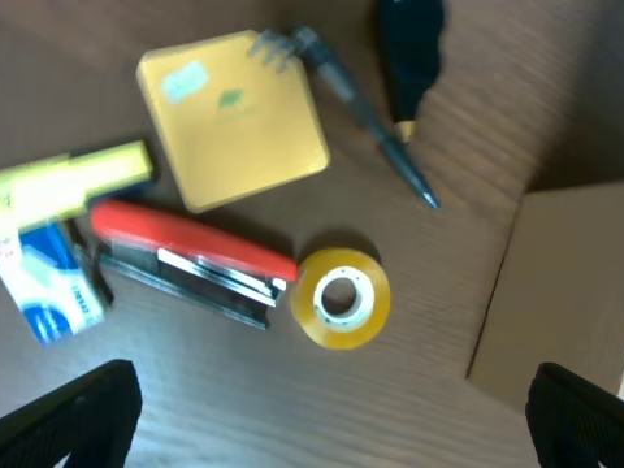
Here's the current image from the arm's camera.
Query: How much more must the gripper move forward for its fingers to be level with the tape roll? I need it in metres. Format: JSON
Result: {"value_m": 0.118}
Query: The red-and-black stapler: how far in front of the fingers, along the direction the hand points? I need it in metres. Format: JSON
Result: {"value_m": 0.111}
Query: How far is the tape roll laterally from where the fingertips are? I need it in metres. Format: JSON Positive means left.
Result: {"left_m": -0.008}
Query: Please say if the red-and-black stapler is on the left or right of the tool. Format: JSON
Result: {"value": "left"}
